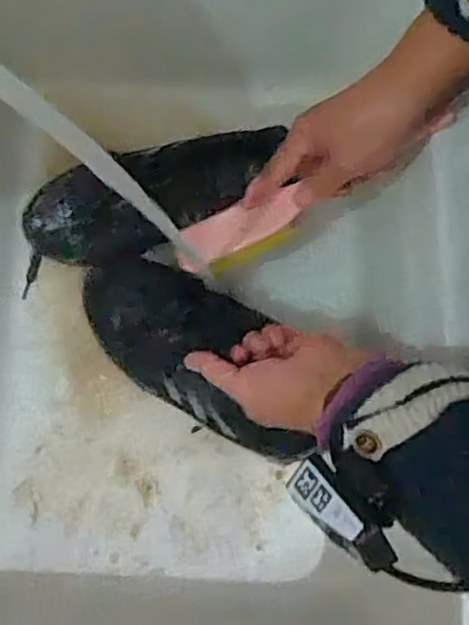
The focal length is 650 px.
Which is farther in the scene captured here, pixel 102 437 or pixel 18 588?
pixel 102 437

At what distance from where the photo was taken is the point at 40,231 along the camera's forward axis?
58.4 centimetres

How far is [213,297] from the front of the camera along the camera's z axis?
0.566 metres

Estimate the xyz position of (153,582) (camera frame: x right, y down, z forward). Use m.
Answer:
(-0.071, 0.231, 0.555)

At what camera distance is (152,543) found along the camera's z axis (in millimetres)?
565

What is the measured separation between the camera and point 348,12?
0.539 m

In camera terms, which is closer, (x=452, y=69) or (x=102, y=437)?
(x=452, y=69)

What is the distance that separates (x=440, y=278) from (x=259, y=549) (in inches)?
10.87

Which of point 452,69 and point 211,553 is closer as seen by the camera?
point 452,69

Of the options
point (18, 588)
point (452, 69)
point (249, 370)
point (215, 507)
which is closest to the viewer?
point (452, 69)

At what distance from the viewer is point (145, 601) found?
546mm

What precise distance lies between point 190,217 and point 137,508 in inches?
10.29

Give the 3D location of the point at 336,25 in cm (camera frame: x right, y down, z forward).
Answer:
(8.4, -24.3, 55.2)

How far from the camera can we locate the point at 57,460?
1.882 feet

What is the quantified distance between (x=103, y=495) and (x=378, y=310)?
28.9 centimetres

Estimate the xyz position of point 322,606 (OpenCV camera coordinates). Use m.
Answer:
(0.071, 0.245, 0.558)

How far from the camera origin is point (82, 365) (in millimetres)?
603

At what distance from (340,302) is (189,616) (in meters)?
0.294

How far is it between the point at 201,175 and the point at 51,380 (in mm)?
235

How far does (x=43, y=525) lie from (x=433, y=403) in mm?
357

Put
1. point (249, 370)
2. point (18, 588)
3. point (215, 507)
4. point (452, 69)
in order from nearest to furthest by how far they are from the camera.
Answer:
point (452, 69), point (249, 370), point (18, 588), point (215, 507)

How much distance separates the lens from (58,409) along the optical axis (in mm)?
587

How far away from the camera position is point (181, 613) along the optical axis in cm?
54.5
